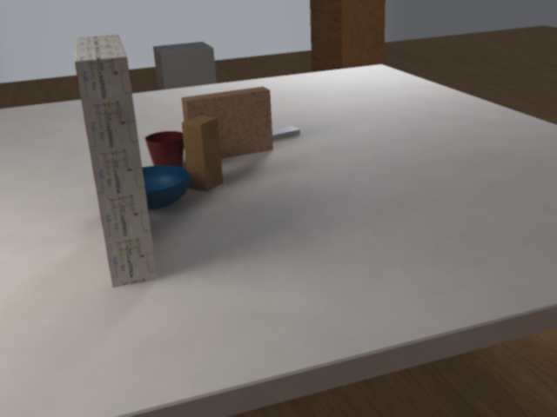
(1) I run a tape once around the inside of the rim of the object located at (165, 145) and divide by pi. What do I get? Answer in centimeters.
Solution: 6 cm
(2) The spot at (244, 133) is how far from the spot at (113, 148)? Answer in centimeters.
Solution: 47 cm
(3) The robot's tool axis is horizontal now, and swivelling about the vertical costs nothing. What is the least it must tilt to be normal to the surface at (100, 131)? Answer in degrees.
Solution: 0°
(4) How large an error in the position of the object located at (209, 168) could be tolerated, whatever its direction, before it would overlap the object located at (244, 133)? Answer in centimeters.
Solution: 8 cm
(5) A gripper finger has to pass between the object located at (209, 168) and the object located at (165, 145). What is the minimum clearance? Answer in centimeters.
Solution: 5 cm
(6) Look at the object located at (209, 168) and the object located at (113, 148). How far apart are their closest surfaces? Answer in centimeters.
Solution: 13 cm
